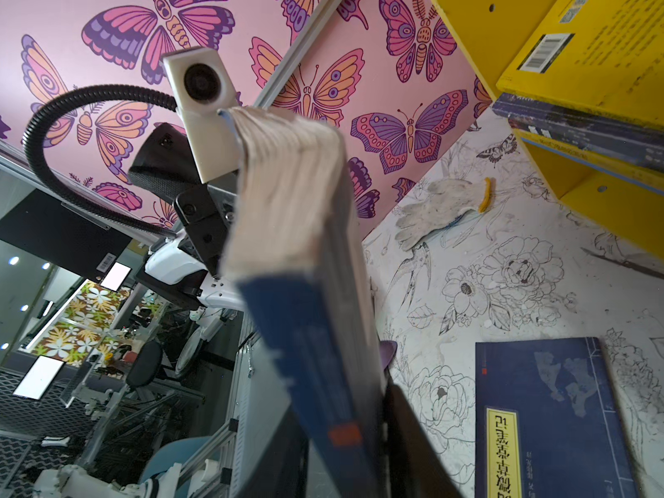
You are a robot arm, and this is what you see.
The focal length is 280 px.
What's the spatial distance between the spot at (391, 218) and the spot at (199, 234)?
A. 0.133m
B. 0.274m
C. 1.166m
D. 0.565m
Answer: D
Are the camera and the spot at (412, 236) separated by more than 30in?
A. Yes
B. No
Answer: B
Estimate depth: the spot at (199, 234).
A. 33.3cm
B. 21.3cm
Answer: B
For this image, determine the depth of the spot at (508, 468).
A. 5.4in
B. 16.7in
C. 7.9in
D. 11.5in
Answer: D
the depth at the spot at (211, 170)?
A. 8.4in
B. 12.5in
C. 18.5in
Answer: A
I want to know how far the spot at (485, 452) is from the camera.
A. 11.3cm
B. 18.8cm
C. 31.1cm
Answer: C
